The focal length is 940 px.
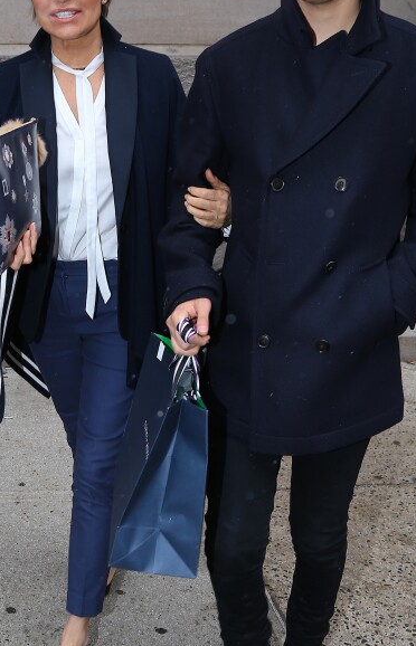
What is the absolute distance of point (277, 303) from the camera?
7.20ft

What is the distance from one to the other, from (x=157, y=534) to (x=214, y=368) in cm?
46

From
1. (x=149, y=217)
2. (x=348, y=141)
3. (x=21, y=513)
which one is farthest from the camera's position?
(x=21, y=513)

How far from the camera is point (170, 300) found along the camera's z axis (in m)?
2.30

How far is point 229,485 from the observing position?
2.40 metres

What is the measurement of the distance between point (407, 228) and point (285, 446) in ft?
2.03

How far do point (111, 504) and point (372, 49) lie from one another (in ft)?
4.96

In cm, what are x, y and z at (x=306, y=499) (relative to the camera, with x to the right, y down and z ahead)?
(25, 45, 244)

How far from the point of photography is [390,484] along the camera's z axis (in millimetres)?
4174

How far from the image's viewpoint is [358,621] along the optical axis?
10.3ft

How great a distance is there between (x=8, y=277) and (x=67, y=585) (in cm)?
103

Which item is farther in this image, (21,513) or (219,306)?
(21,513)

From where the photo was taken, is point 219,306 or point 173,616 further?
point 173,616

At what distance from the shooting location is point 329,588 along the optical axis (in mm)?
2538

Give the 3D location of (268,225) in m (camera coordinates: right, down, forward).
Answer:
(0.14, -0.23, 2.17)

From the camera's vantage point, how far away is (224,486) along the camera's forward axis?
2424 millimetres

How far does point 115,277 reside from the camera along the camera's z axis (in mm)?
2808

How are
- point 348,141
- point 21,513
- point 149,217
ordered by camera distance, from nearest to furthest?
point 348,141 → point 149,217 → point 21,513

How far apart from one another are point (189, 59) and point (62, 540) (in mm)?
5802

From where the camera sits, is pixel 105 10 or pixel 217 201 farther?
pixel 105 10

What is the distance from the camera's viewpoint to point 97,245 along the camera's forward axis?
108 inches

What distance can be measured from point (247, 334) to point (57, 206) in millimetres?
784

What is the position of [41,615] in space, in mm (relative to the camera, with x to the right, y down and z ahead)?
(-550, 967, 3152)
